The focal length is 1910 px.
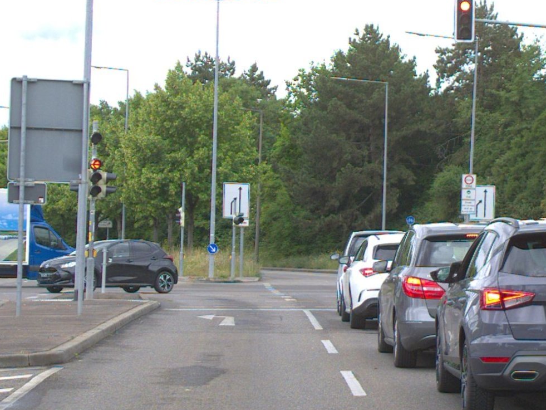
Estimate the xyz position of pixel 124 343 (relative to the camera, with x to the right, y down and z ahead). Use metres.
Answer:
(-1.92, 1.78, 24.61)

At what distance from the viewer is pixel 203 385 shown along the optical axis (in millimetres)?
17852

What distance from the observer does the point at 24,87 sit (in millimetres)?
29565

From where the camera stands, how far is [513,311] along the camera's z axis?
13.8 meters

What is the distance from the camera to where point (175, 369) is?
66.0ft

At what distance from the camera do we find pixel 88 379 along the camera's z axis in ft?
59.9

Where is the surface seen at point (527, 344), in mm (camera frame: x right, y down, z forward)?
(1827, 993, 13677)

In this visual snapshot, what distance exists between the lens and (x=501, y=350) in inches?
538

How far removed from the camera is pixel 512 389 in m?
13.6

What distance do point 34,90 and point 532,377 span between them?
17484mm

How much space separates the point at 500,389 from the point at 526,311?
59 cm

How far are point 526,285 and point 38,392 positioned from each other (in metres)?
5.13

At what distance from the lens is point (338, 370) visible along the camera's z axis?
20.0 m

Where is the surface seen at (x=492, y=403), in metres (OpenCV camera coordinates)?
(1.61, 1.44, 13.98)

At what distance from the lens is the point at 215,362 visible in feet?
69.4
